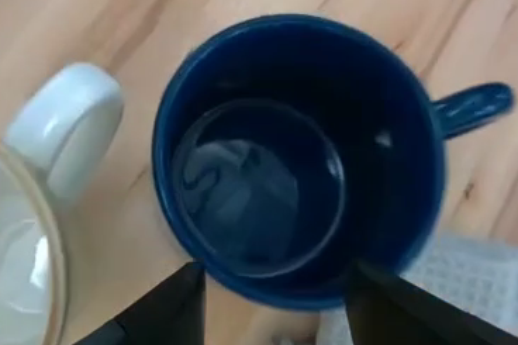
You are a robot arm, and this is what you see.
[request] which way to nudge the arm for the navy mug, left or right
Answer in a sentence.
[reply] I'm going with right.
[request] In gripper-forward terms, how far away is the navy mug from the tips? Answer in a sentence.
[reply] That'd be 112mm.
